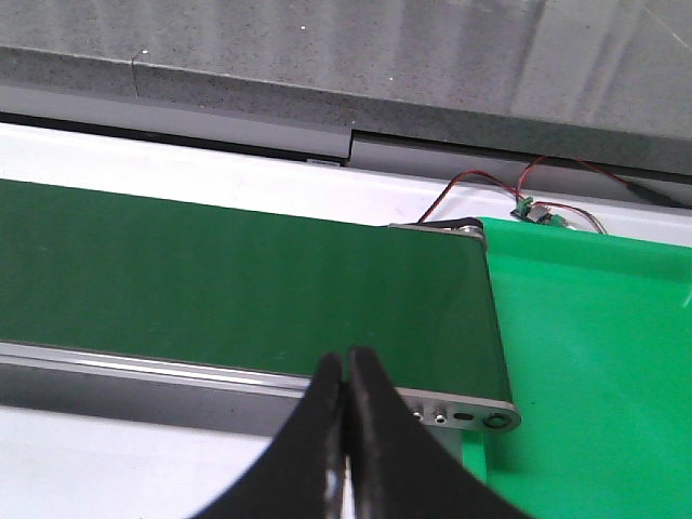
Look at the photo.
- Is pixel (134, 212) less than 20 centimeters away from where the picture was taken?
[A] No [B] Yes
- A
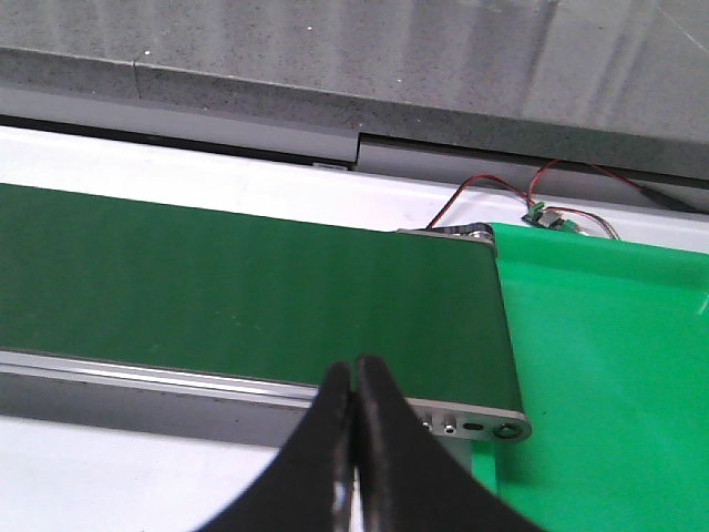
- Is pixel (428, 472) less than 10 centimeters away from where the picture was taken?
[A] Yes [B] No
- A
